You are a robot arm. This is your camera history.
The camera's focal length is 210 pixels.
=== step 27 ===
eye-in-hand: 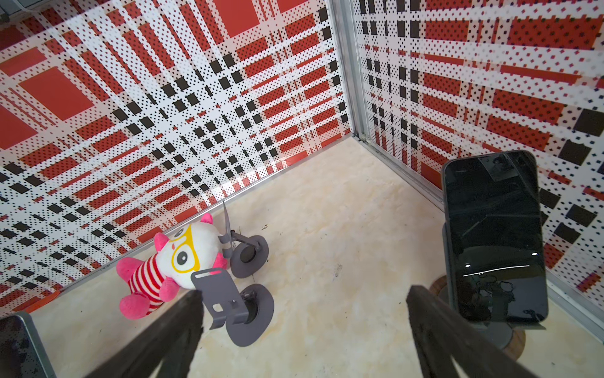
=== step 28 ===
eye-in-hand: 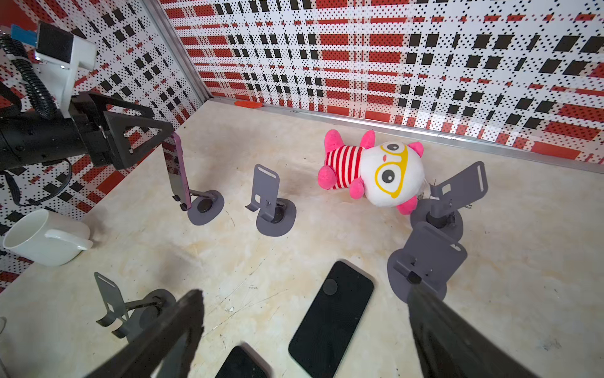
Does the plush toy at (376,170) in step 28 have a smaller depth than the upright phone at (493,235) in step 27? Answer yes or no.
no

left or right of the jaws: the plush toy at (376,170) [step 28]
right

